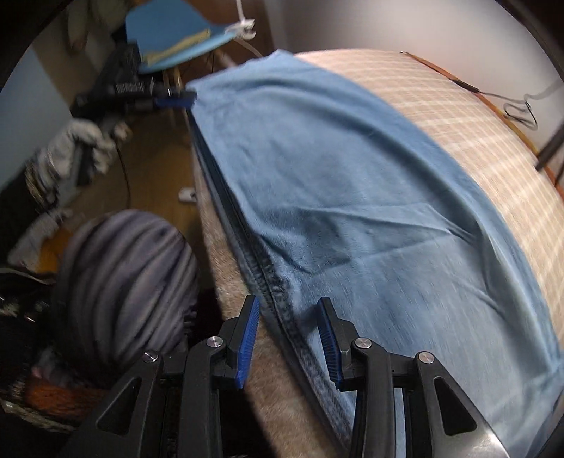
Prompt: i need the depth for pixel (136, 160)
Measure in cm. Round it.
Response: approx. 100 centimetres

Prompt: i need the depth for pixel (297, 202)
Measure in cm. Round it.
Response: approx. 16 centimetres

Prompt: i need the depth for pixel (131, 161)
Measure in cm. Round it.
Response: approx. 101 centimetres

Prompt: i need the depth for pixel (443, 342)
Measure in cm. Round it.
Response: approx. 10 centimetres

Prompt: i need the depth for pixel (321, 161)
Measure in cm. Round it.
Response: approx. 18 centimetres

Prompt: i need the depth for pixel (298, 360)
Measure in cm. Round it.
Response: approx. 12 centimetres

